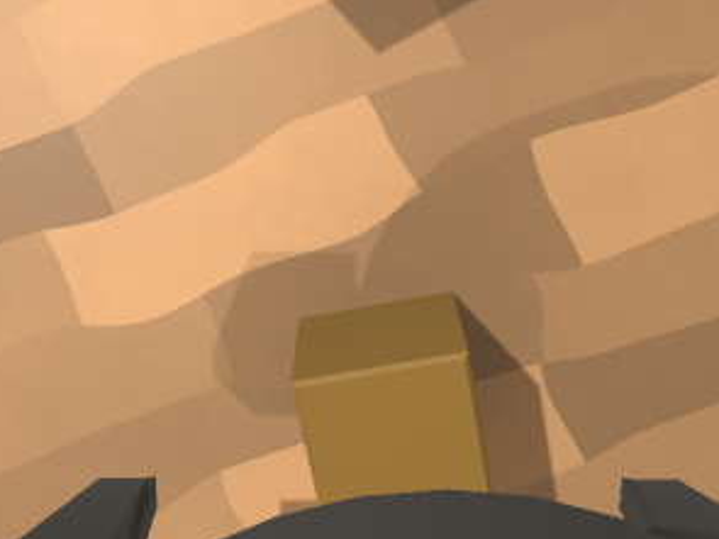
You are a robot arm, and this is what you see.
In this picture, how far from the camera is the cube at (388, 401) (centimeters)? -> 17.3 centimeters.
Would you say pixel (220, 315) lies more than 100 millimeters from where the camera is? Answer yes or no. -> Yes.
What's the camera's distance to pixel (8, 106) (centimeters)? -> 18.6 centimeters.
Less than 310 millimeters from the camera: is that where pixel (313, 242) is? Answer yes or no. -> Yes.
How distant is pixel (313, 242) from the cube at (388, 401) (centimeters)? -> 3.7 centimeters.
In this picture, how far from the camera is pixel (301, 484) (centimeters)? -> 21.2 centimeters.
